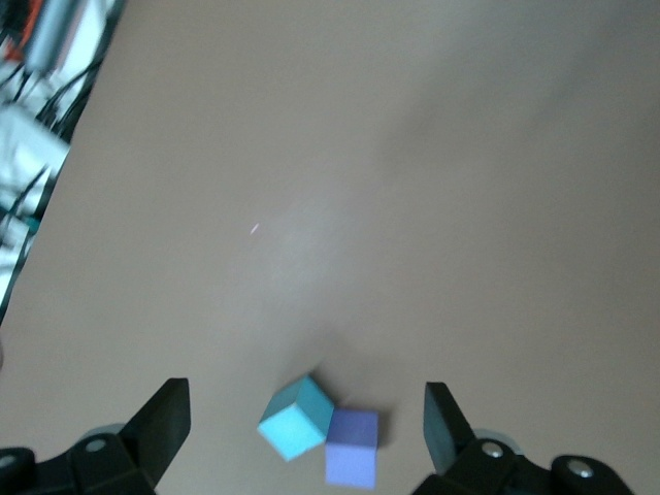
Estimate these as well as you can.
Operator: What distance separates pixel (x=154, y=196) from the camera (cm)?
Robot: 47.7 centimetres
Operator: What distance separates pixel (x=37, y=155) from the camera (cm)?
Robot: 48.7 centimetres
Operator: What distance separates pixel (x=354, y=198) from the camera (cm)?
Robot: 43.6 centimetres
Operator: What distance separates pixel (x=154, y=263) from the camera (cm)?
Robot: 50.4 centimetres
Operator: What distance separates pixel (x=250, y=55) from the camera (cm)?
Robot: 41.1 centimetres
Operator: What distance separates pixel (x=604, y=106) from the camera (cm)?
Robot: 37.0 centimetres
